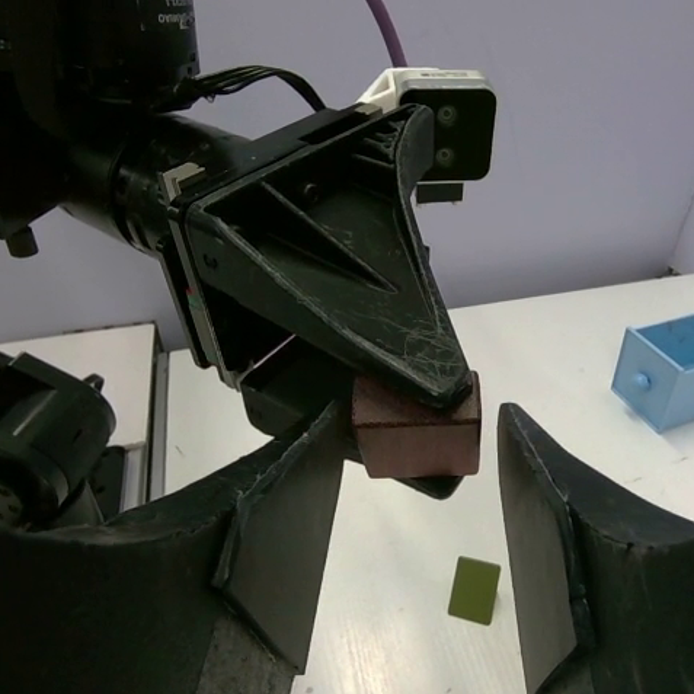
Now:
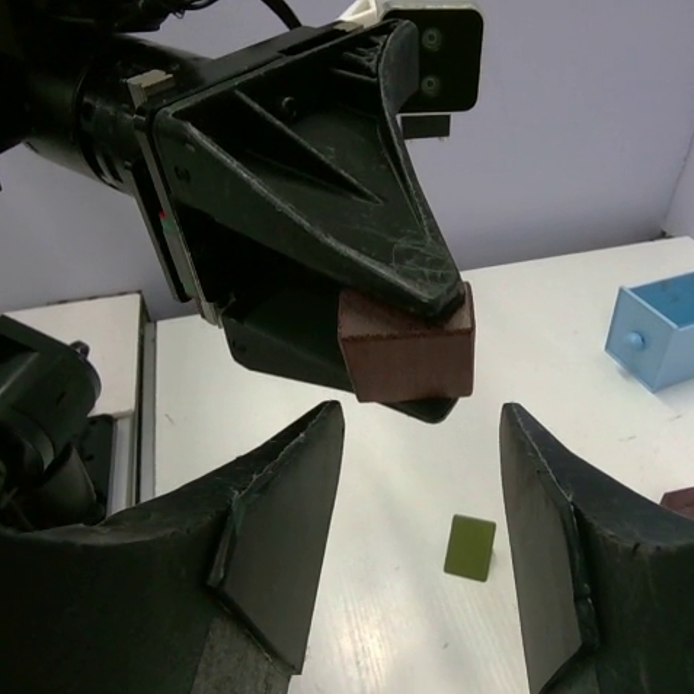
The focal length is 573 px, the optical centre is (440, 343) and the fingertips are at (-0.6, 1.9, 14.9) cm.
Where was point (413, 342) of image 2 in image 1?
[422, 429]
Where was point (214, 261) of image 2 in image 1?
[236, 334]
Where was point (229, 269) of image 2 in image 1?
[249, 341]
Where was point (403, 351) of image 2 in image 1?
[413, 436]
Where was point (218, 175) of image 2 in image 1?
[244, 267]
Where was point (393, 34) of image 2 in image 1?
[410, 120]
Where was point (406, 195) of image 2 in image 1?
[419, 284]
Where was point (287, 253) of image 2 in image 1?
[305, 339]
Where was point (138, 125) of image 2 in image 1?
[172, 216]
